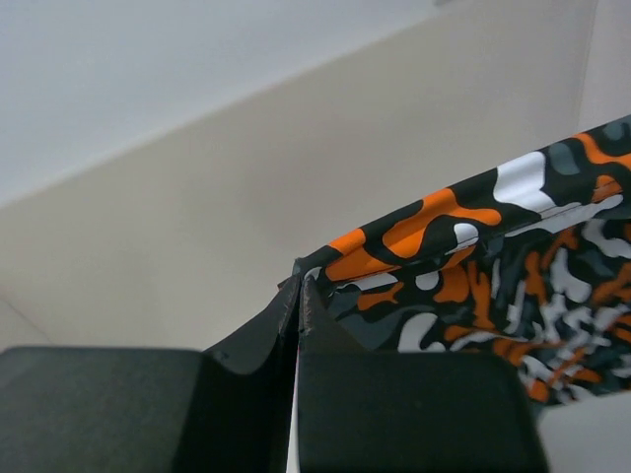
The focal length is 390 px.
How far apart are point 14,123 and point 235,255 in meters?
0.349

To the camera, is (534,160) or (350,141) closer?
(534,160)

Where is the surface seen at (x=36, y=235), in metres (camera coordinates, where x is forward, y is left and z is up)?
(0.521, 0.379, 0.007)

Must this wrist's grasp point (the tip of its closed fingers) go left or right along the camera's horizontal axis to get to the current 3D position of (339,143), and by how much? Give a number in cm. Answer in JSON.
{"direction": "right", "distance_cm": 4.7}

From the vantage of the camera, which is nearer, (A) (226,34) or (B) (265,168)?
(A) (226,34)

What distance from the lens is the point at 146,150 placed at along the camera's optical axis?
530mm

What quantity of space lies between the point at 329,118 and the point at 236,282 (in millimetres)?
327

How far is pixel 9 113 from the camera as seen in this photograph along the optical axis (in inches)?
17.71

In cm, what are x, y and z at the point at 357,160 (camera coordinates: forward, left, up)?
(68.8, -7.4, 14.2)

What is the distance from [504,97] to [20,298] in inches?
36.24

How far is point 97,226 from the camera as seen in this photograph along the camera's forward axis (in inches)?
21.57

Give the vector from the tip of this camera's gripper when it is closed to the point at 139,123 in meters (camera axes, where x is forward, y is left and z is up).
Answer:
(0.361, 0.228, 0.171)

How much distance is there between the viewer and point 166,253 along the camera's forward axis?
0.612 metres

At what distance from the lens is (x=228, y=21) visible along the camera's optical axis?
1.637 feet

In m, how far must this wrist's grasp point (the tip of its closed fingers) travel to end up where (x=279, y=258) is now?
0.570

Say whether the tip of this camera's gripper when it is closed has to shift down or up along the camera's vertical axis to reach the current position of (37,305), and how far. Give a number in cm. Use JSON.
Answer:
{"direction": "down", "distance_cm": 8.0}

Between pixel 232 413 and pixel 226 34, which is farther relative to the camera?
pixel 226 34

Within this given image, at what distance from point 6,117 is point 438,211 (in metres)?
0.520

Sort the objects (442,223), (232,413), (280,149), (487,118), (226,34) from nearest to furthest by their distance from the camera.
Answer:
(232,413) < (442,223) < (226,34) < (280,149) < (487,118)

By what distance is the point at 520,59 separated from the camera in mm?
755

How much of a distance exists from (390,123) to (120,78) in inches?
16.89

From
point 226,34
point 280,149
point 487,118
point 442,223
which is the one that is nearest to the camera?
point 442,223

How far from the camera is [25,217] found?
1.660ft

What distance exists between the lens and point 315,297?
120 mm

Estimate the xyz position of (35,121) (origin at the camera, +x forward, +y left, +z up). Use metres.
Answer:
(0.464, 0.339, 0.144)

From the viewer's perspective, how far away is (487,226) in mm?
169

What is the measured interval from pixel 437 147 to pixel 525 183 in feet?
2.046
